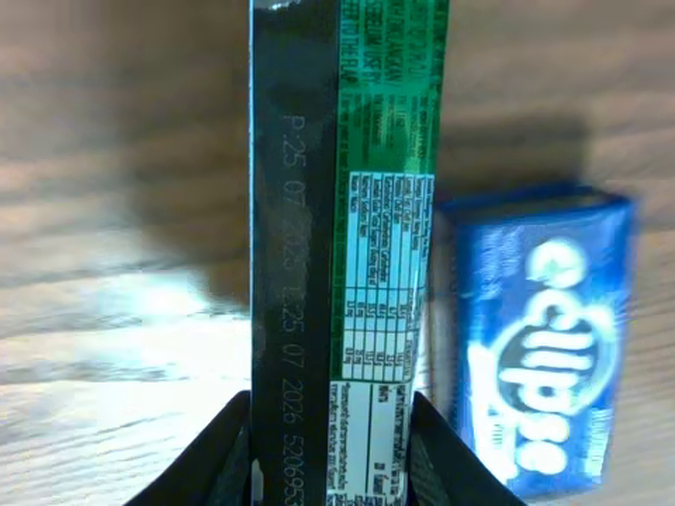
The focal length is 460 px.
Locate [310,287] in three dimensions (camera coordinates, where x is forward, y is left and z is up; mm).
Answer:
(71, 4, -5)

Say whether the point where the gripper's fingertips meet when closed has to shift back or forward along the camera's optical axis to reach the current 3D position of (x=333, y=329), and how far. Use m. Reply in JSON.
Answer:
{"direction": "back", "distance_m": 0.023}

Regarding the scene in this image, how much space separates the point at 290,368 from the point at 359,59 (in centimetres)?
4.8

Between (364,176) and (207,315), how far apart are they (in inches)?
2.50

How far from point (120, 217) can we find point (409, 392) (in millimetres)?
74

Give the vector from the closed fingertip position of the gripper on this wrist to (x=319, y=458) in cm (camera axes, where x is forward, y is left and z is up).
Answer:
(-1.9, -0.1, -0.1)

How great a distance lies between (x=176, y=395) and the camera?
0.120 meters

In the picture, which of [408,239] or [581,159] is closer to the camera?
[408,239]

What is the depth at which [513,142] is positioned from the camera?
106mm

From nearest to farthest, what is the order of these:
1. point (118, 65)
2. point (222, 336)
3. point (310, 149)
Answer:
point (310, 149) < point (118, 65) < point (222, 336)

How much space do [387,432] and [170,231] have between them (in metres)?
0.065

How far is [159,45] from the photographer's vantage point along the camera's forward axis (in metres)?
0.090

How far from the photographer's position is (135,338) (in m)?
0.112

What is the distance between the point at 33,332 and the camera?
109mm

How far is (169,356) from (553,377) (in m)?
0.092

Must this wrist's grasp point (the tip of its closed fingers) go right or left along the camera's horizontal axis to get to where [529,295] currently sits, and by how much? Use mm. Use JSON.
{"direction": "right", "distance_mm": 43}

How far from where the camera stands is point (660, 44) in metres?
0.102

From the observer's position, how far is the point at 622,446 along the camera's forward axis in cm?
14.6

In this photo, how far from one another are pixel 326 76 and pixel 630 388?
13.2cm

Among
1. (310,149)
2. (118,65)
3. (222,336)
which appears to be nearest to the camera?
(310,149)

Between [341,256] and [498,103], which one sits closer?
[341,256]

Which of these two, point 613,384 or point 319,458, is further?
point 613,384

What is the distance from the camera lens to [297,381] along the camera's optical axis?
0.242 feet

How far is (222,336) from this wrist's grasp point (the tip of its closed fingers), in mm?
35

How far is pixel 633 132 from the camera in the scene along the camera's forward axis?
109 millimetres

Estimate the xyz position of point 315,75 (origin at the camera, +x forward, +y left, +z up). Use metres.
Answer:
(0.066, 0.003, 0.026)

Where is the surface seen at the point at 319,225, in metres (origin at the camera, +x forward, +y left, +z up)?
(0.069, 0.003, 0.004)
